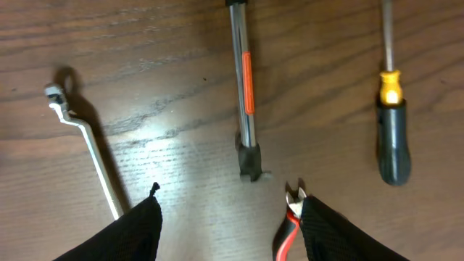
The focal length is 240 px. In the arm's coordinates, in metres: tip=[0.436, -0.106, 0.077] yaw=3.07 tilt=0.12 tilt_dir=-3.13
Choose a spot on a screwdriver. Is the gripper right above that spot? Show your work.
Screwdriver: at (394, 156)
Going straight down, the gripper lands at: (216, 128)
Gap right in the picture ≈ 0.134 m
Gap up in the picture ≈ -0.020 m
Picture right, in the arm's axes = (cos(yaw), sin(yaw)) = (cos(3.07), sin(3.07)) = (-0.997, 0.072)
Picture up, in the arm's axes = (-sin(yaw), cos(yaw)) = (-0.072, -0.997)
Move = gap right × picture right + gap up × picture up = 0.134 × (-0.997, 0.072) + (-0.020) × (-0.072, -0.997) = (-0.132, 0.030) m
Goal = tip + move = (0.436, -0.106) + (-0.132, 0.030) = (0.304, -0.076) m
Distance to move = √((-0.132)² + 0.030²) = 0.135 m
Lined up (within 0.02 m)? 0.135 ≥ 0.02, so no
